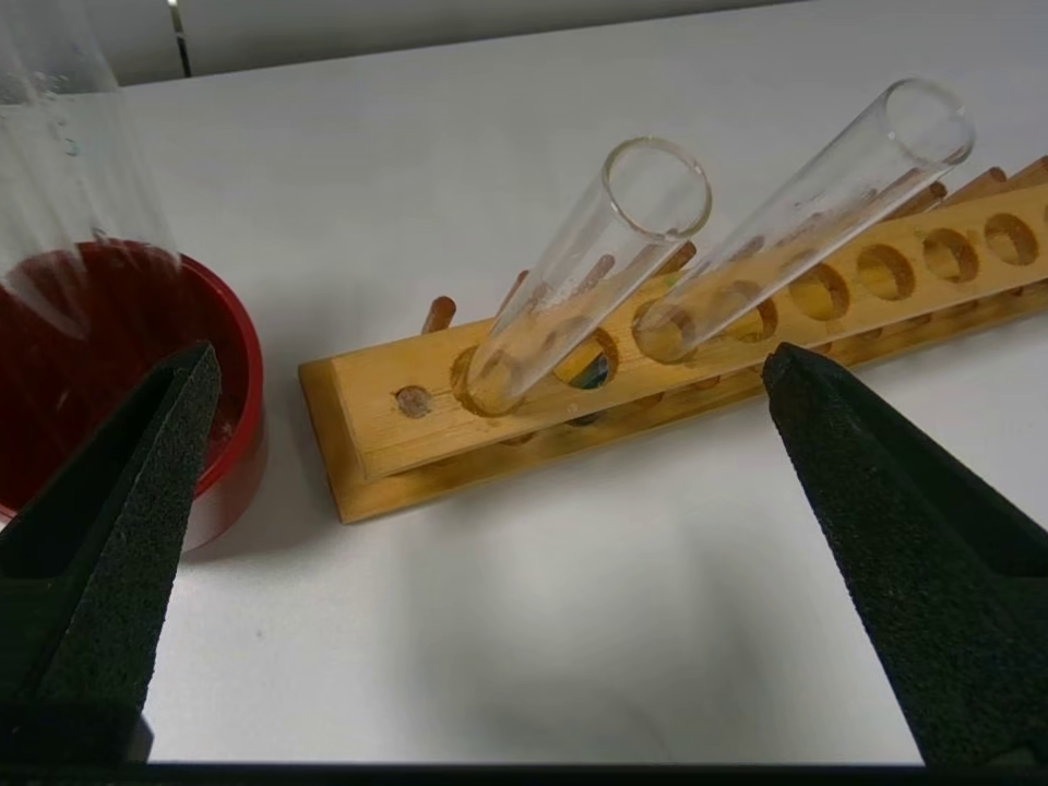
A crop window is centered on the red cup at pixel column 1, row 443. To re-center it on the tube at pixel column 908, row 138, which way should it slide, left or right?
=> Right.
Does moving the red cup at pixel column 1, row 443 a short way to the right in the image take it farther from the tube at pixel column 908, row 138?
=> No.
To touch the tube at pixel column 908, row 138, would the camera have to travel farther than the red cup at pixel column 1, row 443 is from it?
=> No.
